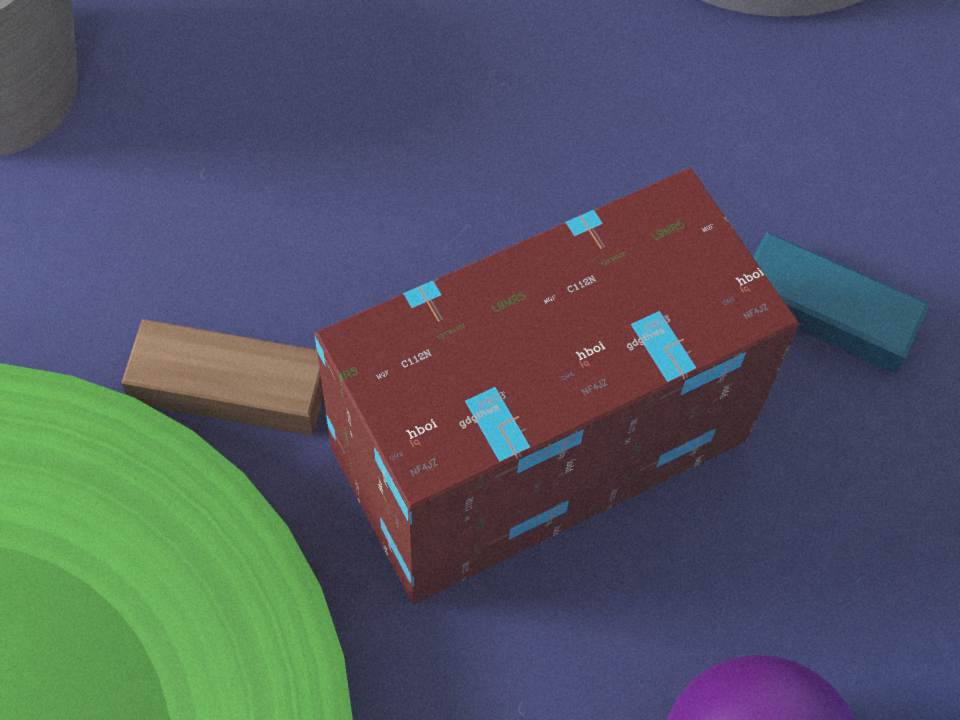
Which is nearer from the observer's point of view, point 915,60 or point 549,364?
point 549,364

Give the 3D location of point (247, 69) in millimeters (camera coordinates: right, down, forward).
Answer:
(-87, -108, 576)

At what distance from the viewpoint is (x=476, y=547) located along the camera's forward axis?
1.530 ft

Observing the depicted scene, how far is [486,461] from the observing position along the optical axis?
1.368 ft

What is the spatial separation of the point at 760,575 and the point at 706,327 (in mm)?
98

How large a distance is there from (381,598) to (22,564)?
0.369ft

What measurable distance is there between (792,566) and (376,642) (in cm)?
13.4

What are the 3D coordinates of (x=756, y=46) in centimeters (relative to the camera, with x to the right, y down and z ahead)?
(10.5, -11.9, 58.7)

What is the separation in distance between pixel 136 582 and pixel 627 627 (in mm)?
153

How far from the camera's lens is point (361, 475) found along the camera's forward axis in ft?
1.53

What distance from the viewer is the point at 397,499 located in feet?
1.39

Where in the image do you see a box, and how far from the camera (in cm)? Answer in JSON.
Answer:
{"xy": [551, 380], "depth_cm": 42.8}

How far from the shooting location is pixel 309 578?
1.523ft

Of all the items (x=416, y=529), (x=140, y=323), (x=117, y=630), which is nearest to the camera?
(x=416, y=529)

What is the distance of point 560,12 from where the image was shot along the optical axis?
1.943 feet

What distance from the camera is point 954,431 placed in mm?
517

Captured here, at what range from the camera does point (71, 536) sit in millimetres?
484

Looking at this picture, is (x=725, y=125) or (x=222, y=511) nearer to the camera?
(x=222, y=511)
